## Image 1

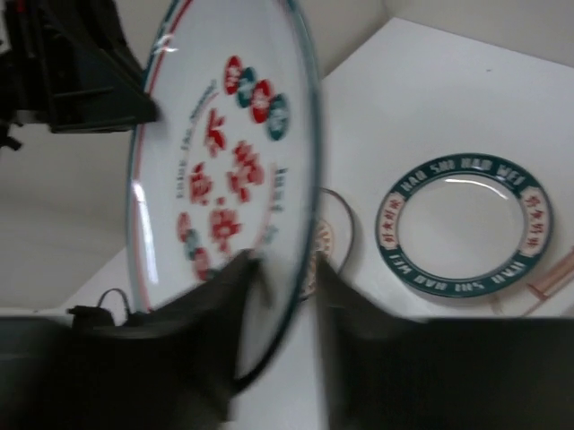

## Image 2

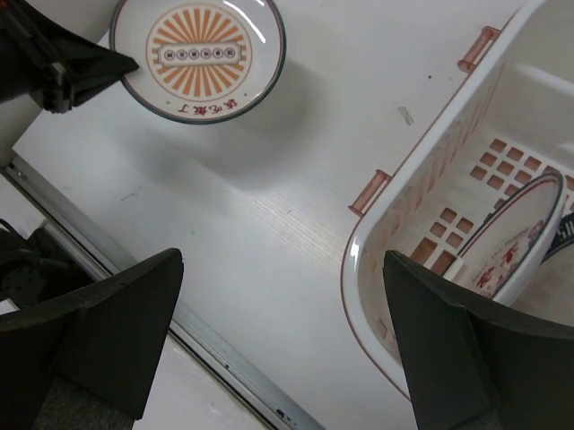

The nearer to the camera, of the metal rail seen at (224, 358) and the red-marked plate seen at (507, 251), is the red-marked plate.
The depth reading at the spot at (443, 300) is 9 centimetres.
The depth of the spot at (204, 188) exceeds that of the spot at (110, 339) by 42 centimetres.
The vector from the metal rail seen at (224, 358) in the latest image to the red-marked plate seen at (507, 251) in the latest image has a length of 35 centimetres.
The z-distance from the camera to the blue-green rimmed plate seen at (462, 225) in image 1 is 44 centimetres.
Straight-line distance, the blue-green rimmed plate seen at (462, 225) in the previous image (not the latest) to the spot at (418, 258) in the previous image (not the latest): 7 centimetres.
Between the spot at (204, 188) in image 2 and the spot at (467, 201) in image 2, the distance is 35 centimetres.
